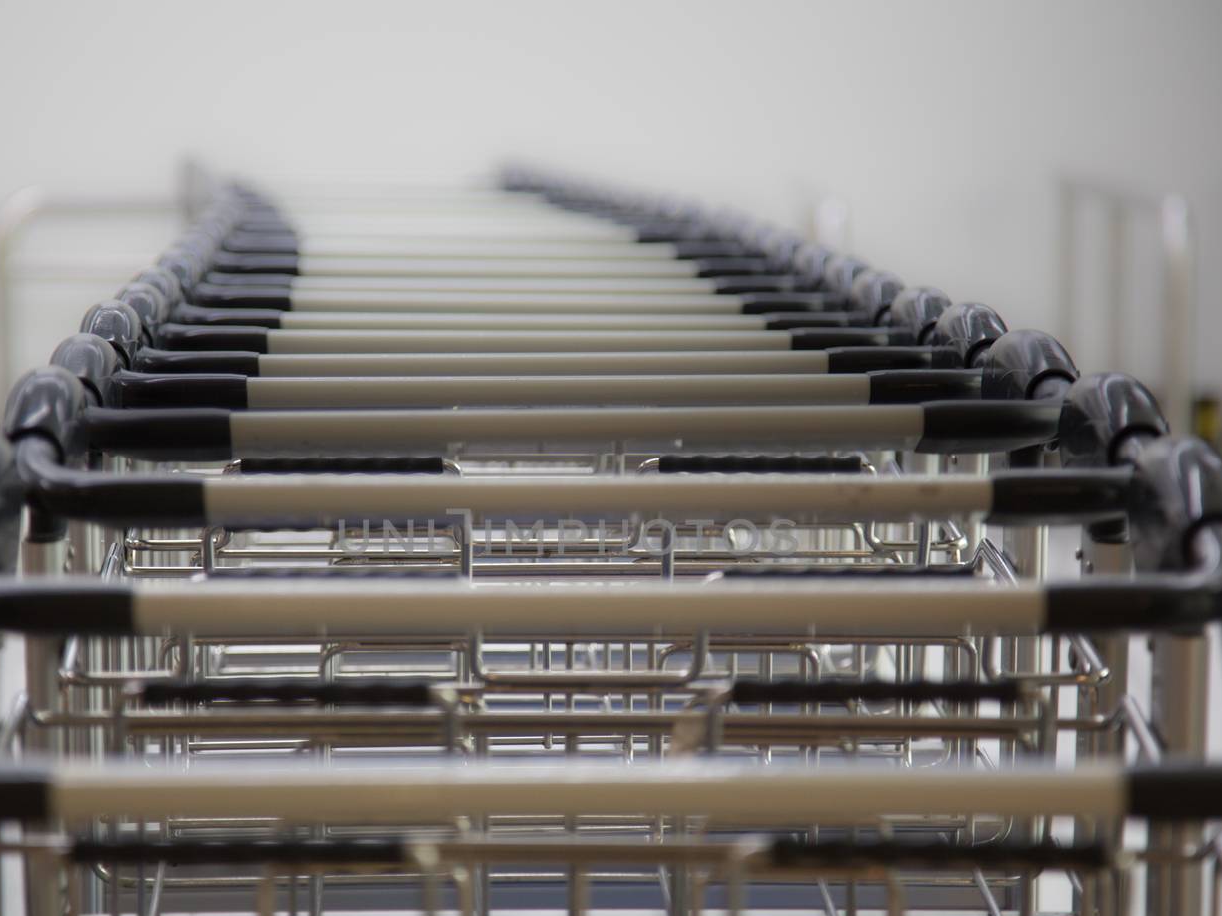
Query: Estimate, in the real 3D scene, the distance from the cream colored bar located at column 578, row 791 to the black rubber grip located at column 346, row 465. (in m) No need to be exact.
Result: Around 0.7 m
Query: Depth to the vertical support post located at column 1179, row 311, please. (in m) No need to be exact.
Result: Around 4.0 m
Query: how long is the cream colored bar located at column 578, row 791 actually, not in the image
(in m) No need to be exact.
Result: Around 0.4 m
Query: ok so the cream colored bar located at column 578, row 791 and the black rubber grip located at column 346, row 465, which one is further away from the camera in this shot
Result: The black rubber grip
